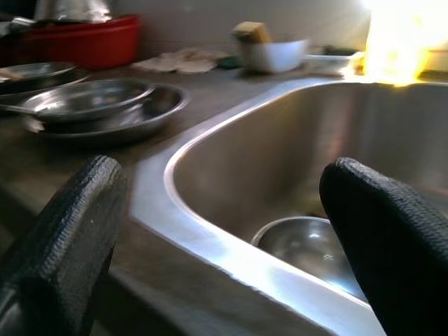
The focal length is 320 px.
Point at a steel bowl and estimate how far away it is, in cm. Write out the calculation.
Location: (58, 4)
Edge pixels: (37, 4), (109, 7)
Apparent size = √((109 - 37)² + (7 - 4)²) = 72 px
Actual size ≈ 17.6 cm
Distance from the camera = focal length · actual size / apparent size = 320 · 17.6 / 72 = 78.2 cm
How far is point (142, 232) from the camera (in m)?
0.203
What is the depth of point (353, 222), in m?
0.084
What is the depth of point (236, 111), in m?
0.418
